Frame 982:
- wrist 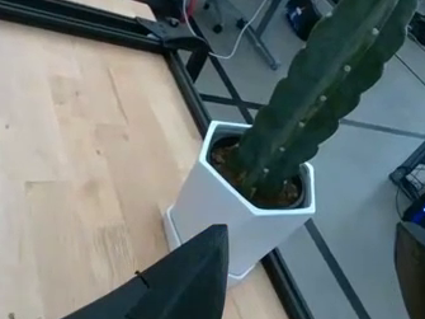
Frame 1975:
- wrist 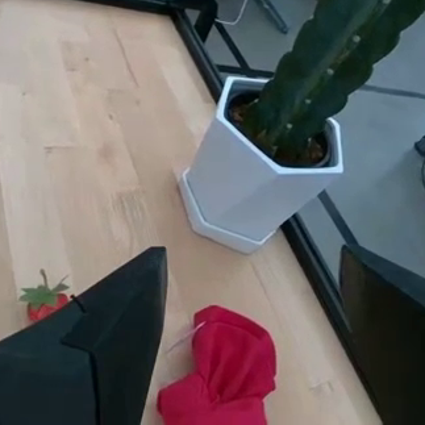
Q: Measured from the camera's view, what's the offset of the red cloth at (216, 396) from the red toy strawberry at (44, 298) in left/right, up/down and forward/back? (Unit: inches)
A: right 5.5 inches, down 2.7 inches, back 1.0 inches
